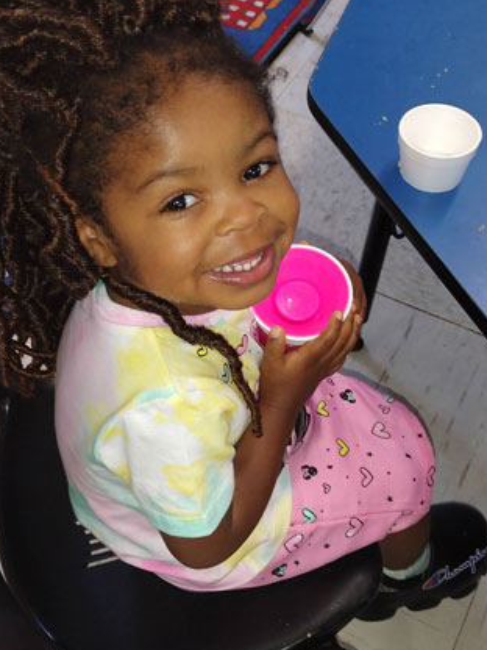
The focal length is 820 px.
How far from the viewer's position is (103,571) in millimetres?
1068

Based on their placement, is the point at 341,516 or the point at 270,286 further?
the point at 341,516

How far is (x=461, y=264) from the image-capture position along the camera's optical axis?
3.26 feet

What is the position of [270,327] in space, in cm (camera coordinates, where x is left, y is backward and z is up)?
(-3, -100, 0)

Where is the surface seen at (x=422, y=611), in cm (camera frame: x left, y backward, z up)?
(-32, -153, -52)

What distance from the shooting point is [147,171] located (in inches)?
29.9

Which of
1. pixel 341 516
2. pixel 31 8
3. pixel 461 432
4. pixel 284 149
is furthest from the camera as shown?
pixel 284 149

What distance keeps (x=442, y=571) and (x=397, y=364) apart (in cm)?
53

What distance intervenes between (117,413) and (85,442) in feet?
0.24

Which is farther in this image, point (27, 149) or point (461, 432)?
point (461, 432)

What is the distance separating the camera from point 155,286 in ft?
2.73

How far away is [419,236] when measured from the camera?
1.02 metres

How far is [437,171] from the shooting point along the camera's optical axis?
102 centimetres

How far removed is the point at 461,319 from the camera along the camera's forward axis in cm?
188

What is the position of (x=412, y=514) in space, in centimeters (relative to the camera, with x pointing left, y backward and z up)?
(-23, -114, -26)

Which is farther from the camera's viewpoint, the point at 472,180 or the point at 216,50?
the point at 472,180

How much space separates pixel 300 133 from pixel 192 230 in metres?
1.52

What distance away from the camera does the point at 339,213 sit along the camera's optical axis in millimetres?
2077

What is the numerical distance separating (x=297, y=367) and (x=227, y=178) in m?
0.24

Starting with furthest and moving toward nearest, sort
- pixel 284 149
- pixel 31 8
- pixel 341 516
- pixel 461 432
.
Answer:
1. pixel 284 149
2. pixel 461 432
3. pixel 341 516
4. pixel 31 8

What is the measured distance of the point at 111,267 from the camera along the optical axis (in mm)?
850

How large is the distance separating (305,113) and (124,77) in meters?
1.59

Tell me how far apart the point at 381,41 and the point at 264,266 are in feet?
1.84
